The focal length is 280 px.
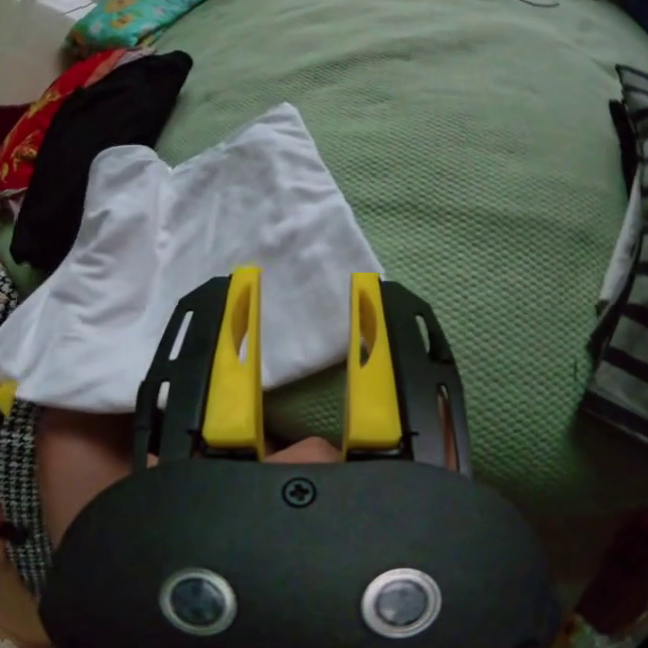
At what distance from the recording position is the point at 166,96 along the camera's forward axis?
0.977 feet

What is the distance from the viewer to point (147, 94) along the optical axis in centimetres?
28.1

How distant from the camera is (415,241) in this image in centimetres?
22.7

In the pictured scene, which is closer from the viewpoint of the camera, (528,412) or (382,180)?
(528,412)

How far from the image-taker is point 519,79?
222mm

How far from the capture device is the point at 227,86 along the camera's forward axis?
1.044ft

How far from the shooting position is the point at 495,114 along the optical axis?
224 mm

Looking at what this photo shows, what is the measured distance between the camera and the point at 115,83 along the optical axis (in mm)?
269

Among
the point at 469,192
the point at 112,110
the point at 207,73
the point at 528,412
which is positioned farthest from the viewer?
the point at 207,73

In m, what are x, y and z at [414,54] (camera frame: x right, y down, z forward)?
(0.135, -0.366, 0.262)

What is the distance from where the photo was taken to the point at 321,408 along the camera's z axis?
21.4 centimetres

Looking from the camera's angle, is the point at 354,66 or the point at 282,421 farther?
the point at 354,66

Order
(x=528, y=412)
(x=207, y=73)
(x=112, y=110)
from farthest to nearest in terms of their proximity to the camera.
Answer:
1. (x=207, y=73)
2. (x=112, y=110)
3. (x=528, y=412)

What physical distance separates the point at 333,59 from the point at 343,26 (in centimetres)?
13.4

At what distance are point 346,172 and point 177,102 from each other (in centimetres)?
36.4

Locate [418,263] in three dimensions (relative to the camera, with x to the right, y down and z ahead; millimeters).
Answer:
(79, -49, 223)

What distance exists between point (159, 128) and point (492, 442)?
560 mm

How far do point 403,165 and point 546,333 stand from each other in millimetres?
199

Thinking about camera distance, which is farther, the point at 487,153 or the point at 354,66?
the point at 354,66

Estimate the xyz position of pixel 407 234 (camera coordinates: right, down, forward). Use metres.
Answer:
(0.073, -0.076, 0.230)

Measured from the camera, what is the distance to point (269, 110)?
28.4 centimetres

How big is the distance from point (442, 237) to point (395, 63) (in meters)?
0.273

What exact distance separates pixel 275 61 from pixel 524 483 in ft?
1.983
